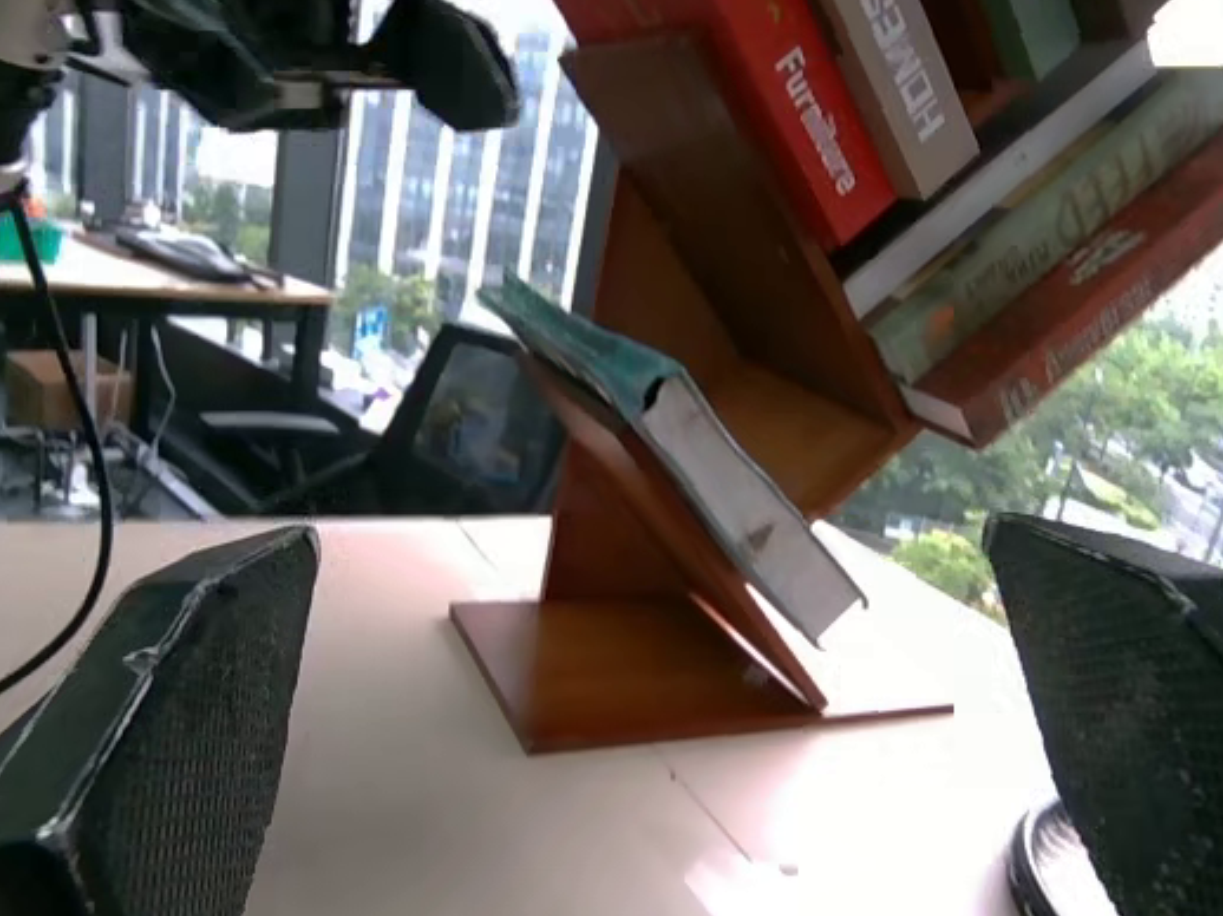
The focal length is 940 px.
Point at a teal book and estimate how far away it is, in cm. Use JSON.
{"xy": [648, 388], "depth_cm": 32.0}
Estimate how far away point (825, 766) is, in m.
0.48
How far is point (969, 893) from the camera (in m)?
0.40
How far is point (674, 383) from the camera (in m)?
0.32
